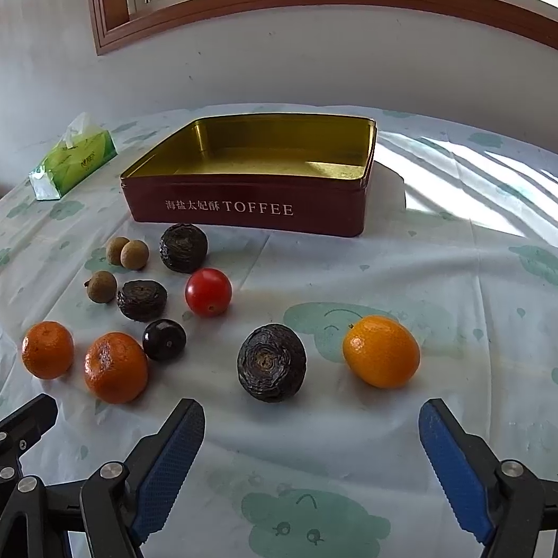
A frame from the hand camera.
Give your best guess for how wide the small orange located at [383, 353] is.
My estimate is 40 millimetres.
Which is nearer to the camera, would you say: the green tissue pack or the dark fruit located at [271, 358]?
The dark fruit is nearer the lens.
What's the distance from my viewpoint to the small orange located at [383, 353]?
157 millimetres.
